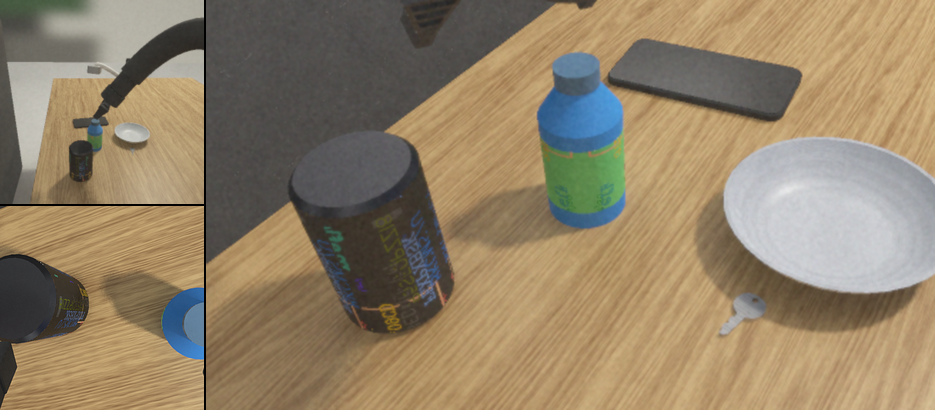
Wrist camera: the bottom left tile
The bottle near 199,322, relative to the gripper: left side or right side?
right

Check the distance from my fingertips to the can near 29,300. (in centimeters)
10.9 cm

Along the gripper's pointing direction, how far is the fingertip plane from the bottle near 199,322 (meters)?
0.052 m

